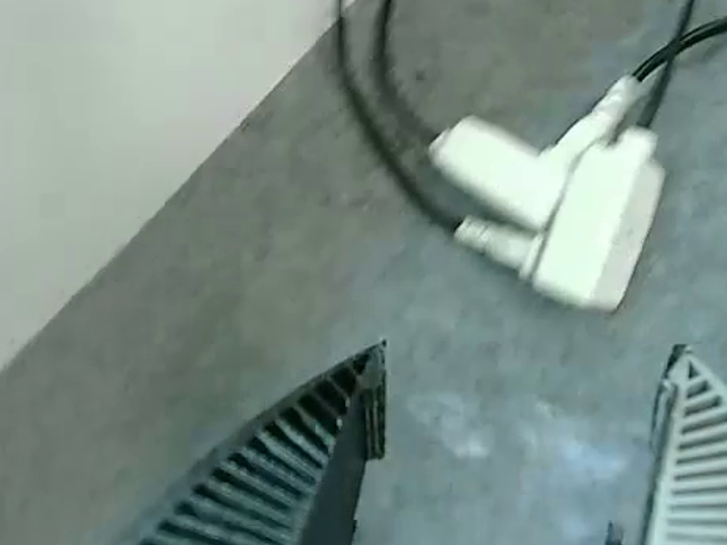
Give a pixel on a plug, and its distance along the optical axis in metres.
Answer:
[489, 175], 0.218 metres

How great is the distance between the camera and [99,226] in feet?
1.100

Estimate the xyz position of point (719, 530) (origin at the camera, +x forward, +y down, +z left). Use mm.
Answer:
(80, 30, -41)

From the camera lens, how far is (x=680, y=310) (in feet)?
0.715

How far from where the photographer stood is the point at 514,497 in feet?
0.784

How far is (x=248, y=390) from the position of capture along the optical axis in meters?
0.304

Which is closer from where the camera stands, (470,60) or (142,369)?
(470,60)

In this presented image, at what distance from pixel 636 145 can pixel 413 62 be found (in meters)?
0.110

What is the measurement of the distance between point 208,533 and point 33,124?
0.223 m

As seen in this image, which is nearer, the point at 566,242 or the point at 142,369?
the point at 566,242

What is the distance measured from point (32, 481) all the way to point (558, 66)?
31.6 cm

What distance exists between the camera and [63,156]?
289mm

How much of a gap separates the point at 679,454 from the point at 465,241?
0.158 metres

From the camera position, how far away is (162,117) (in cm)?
30.0

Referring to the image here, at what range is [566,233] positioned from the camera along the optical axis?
20.7 cm

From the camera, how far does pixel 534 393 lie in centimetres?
23.9

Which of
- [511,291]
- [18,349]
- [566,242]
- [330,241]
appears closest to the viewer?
[566,242]

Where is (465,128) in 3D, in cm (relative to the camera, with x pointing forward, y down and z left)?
(22.7, -4.7, -3.3)
